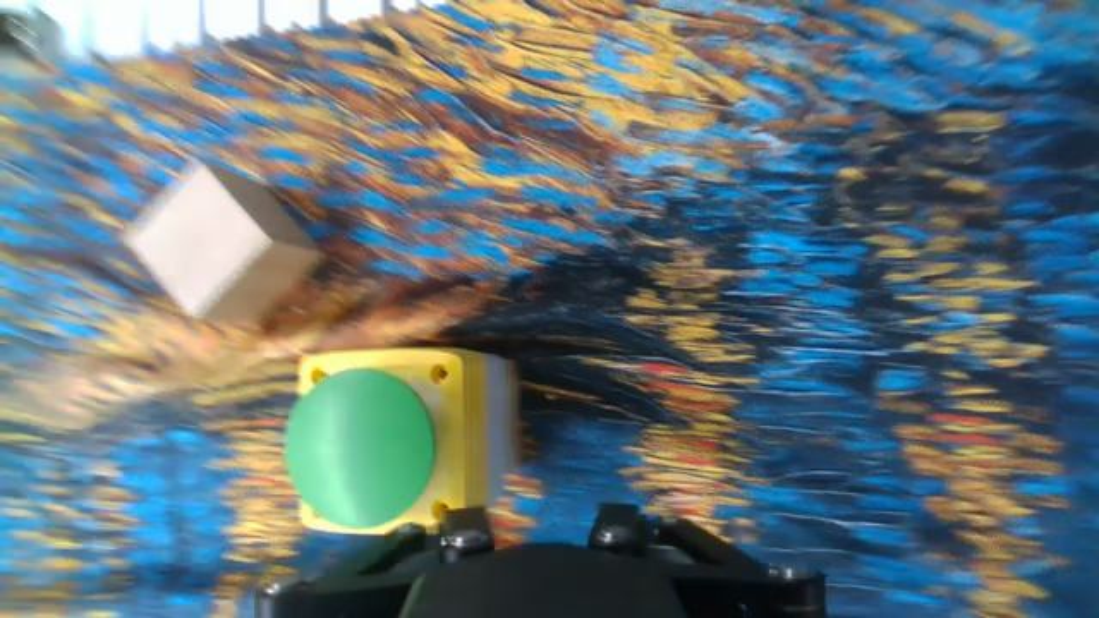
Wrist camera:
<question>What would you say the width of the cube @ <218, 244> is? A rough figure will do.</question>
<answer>8 centimeters</answer>
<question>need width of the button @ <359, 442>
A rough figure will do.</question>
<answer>6 centimeters</answer>
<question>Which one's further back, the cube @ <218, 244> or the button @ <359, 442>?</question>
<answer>the cube</answer>
